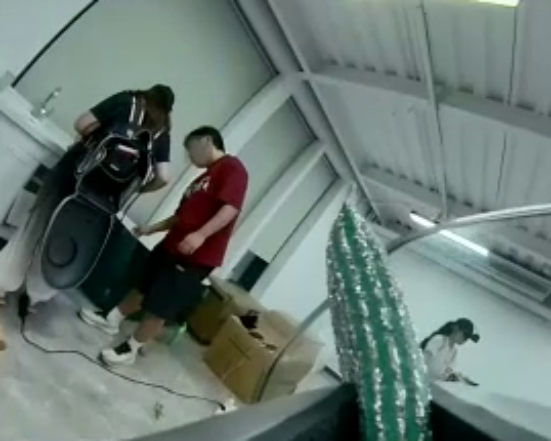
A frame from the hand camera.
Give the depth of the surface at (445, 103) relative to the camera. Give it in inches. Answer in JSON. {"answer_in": 79.8}
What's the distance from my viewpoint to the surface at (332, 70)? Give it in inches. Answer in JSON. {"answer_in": 115.2}
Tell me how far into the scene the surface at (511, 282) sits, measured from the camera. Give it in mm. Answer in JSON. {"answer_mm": 3217}
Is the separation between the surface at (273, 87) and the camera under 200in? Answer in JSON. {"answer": true}
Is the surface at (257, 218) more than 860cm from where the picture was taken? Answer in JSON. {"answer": false}
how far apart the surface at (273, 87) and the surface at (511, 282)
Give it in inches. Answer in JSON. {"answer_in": 150.1}
